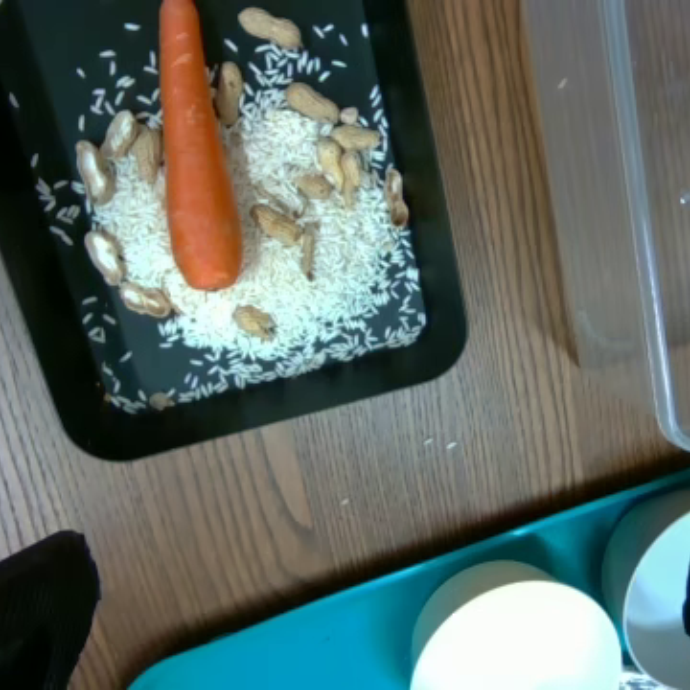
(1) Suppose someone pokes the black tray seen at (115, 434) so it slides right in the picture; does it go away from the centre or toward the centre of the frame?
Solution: toward the centre
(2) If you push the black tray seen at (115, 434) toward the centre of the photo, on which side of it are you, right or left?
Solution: left
